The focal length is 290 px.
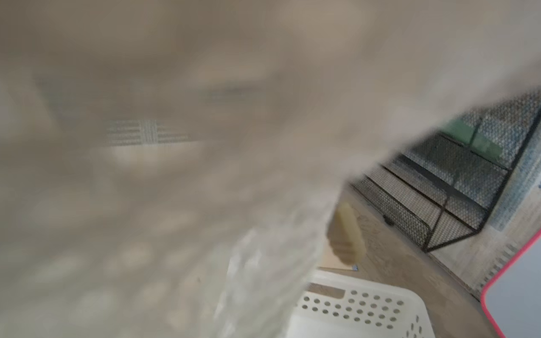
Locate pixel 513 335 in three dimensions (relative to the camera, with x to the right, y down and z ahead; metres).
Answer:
(0.300, 0.195, 0.366)

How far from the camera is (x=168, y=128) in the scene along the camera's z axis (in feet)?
0.198

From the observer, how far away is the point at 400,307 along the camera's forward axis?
15.30 inches

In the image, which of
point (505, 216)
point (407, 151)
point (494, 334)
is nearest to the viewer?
point (494, 334)

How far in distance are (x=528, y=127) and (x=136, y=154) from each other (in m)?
0.534

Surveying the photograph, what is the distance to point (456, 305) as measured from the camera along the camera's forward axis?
482 mm

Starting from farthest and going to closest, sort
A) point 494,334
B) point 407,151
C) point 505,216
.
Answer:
point 407,151
point 505,216
point 494,334

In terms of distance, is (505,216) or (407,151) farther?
(407,151)

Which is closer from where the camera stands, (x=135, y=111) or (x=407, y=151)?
(x=135, y=111)

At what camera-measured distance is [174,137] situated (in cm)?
6.2

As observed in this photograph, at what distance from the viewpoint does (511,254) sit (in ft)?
1.553

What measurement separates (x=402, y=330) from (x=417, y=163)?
32.3 cm

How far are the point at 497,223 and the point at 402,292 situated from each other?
227 mm

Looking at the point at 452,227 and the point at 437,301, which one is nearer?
the point at 437,301

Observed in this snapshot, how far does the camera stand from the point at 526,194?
0.454 metres

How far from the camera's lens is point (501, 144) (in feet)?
1.525

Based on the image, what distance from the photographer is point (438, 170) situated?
56.5cm

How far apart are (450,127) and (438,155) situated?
0.051 metres

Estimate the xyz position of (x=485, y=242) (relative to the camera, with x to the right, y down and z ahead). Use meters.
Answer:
(0.359, 0.118, 0.505)

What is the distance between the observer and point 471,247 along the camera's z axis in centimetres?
52.3

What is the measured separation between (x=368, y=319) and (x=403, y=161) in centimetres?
33.7

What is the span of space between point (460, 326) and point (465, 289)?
8.6 centimetres

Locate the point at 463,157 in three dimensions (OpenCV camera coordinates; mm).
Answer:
(325, -14, 518)
